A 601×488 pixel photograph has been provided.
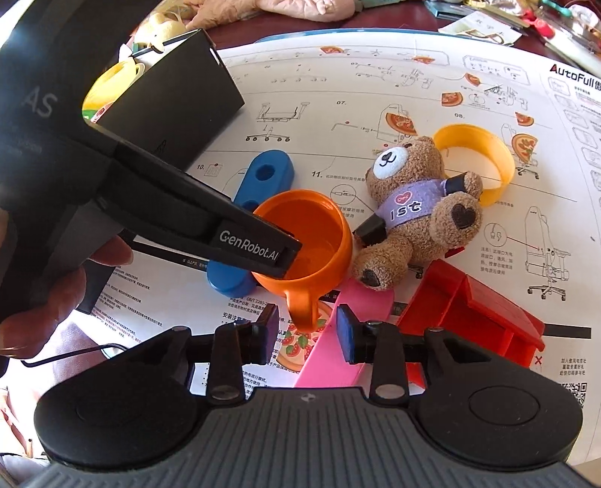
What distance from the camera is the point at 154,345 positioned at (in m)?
0.075

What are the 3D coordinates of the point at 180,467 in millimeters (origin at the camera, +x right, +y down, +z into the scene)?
(-22, 39, 33)

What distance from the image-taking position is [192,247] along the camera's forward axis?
0.284 ft

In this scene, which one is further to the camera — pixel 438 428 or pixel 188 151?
pixel 188 151

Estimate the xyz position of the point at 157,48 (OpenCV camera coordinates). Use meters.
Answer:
(-0.202, -0.261, 0.267)

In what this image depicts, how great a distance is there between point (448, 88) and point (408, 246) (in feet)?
0.805

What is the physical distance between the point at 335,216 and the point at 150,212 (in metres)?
0.121

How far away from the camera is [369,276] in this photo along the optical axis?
0.158 meters

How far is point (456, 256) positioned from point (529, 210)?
93 mm

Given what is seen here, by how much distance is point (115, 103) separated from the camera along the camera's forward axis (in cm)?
18.4

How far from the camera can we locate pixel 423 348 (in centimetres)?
8.5

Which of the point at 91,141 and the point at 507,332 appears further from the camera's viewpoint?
the point at 507,332

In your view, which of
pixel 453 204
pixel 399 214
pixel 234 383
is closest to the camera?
pixel 234 383

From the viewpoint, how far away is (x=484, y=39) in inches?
14.03

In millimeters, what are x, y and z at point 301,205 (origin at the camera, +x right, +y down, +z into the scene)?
(-5, -24, 182)

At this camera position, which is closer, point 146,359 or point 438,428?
point 438,428

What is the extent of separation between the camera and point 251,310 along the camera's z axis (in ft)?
0.665

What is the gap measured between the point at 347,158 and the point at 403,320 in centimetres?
15.3

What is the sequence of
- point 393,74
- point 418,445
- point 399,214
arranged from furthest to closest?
point 393,74
point 399,214
point 418,445

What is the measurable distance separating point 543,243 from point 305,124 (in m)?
0.260

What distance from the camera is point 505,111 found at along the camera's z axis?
24.4cm

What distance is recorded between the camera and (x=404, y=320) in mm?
166
